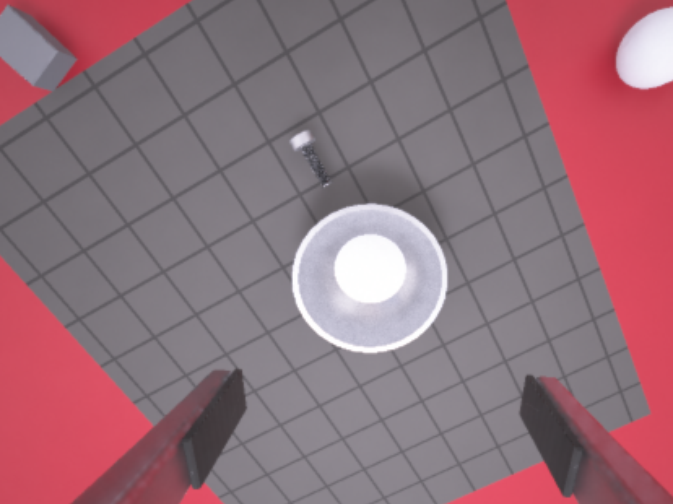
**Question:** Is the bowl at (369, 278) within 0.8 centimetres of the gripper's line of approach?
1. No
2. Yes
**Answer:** 1. No

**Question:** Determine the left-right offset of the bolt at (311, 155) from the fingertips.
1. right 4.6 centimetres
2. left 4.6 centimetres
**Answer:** 2. left 4.6 centimetres

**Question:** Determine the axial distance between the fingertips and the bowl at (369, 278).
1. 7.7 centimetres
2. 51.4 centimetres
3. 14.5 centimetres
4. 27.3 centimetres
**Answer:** 3. 14.5 centimetres

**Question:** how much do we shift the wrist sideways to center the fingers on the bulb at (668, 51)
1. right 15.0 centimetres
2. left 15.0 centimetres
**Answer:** 1. right 15.0 centimetres

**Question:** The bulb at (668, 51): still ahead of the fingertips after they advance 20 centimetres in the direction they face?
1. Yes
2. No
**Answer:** 2. No

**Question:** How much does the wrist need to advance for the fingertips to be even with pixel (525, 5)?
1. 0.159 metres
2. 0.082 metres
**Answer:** 1. 0.159 metres

